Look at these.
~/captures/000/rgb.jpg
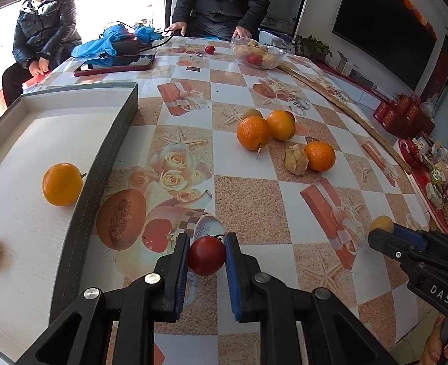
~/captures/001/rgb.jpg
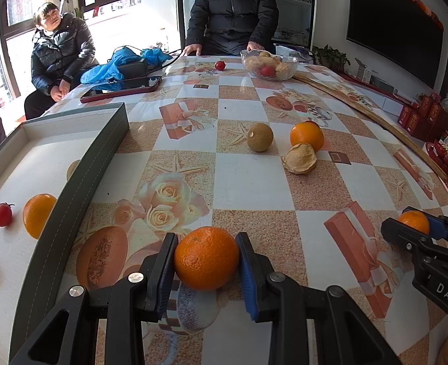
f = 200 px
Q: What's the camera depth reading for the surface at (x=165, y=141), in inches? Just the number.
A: 7.9
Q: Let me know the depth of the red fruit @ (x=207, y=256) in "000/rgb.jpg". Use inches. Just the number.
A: 4.2
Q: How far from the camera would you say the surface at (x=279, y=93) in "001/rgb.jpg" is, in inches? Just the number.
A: 12.5
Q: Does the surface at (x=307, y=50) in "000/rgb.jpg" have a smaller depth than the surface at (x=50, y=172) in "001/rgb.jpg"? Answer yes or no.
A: no
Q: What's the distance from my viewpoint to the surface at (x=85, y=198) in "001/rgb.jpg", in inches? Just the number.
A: 5.2
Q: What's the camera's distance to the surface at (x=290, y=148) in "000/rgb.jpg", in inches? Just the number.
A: 7.8
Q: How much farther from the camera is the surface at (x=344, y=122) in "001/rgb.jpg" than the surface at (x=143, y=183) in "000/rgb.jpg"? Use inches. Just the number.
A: 4.1
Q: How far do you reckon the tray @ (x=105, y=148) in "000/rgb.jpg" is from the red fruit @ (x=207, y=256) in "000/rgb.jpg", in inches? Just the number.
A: 4.6
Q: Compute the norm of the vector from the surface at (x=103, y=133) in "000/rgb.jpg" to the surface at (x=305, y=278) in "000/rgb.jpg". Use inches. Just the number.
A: 9.4
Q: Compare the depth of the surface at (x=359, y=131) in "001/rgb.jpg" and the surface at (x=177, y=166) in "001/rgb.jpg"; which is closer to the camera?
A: surface at (x=177, y=166) in "001/rgb.jpg"
